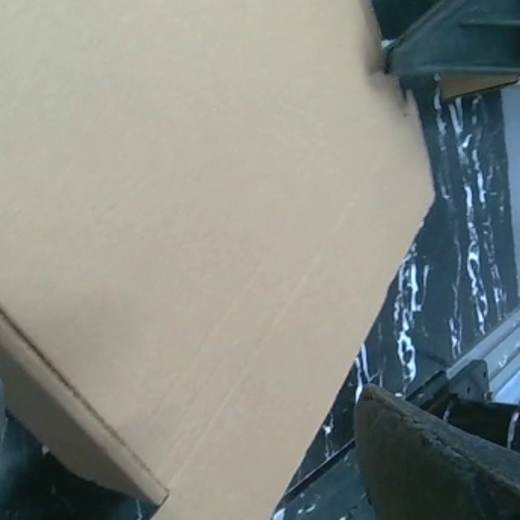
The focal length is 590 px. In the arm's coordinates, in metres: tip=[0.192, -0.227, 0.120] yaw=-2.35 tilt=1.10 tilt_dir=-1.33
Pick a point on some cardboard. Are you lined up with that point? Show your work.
Cardboard: pixel (136, 181)
Where the gripper would land if it went straight down: (74, 383)
Offset right in the image: about 0.024 m
Offset up in the image: about 0.064 m
Image right, in the arm's axes = (cos(yaw), sin(yaw)) = (cos(-2.35), sin(-2.35)) = (-0.703, -0.711)
Image up, in the arm's axes = (-sin(yaw), cos(yaw)) = (0.711, -0.703)
Move = offset right * image right + offset up * image up = 0.024 * (-0.703, -0.711) + 0.064 * (0.711, -0.703) = (0.029, -0.062) m
Target = tip + move = (0.192, -0.227) + (0.029, -0.062) = (0.221, -0.289) m
Length of the move = sqrt(0.029^2 + (-0.062)^2) = 0.068 m
Lined up (within 0.02 m)? 0.068 >= 0.02, so no
